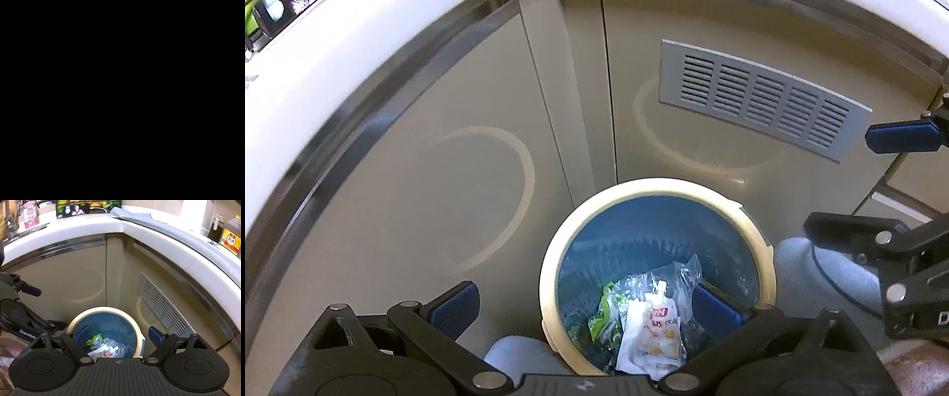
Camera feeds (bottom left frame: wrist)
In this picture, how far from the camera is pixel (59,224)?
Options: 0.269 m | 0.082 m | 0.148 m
0.269 m
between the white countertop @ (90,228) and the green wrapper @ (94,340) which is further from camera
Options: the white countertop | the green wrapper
the green wrapper
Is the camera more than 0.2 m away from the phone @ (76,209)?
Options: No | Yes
Yes
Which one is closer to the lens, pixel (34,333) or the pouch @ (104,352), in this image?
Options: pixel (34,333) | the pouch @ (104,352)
pixel (34,333)
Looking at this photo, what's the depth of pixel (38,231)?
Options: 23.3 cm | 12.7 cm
23.3 cm
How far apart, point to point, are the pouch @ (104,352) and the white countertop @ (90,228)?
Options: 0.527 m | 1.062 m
0.527 m
